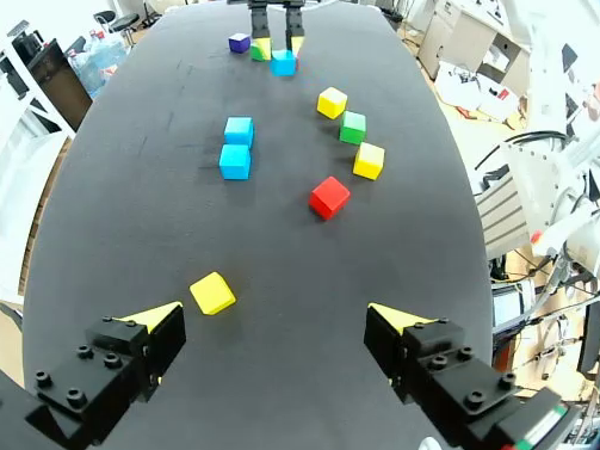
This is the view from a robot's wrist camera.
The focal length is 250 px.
(1) If the arms must not cross, with one working from the image's left and the other from its right, which object goes to the right arm, the end yellow cube seen at 332,102 or the blue cube seen at 234,155?
Solution: the end yellow cube
(2) Which way should I push the blue cube seen at 234,155 to get it farther from the green cube seen at 353,123: left or right, from the camera's view?
Solution: left
